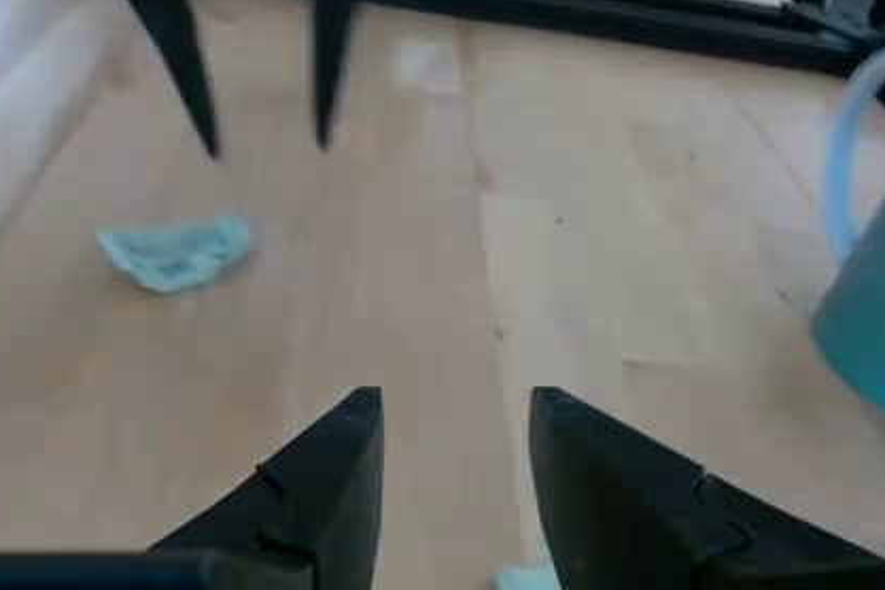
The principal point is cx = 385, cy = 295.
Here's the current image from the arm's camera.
(1) How would the fingertips need to move, in centimetres along the camera axes x right, y down, z forward, to reach the pale green packet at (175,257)? Give x, y, z.
Solution: (-9.1, -3.3, 14.9)
